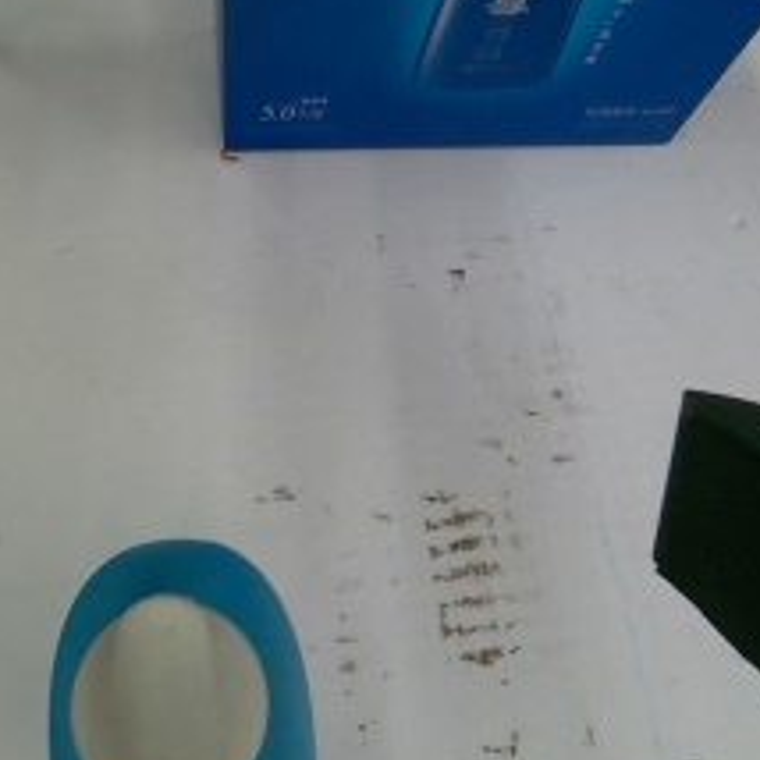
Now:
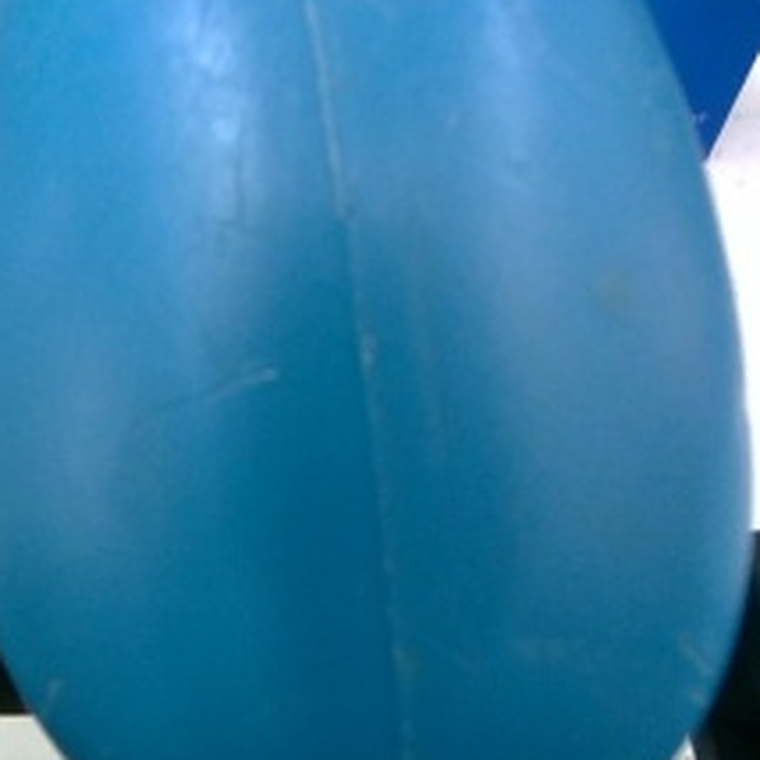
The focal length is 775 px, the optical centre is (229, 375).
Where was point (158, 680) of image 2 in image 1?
out of view
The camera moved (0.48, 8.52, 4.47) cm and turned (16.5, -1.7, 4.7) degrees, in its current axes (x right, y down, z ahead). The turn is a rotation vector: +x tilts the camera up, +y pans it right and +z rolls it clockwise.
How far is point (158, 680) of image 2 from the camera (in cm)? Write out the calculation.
In image 1: out of view, so can't triangulate
Depth by eye ≈ 5.7 cm
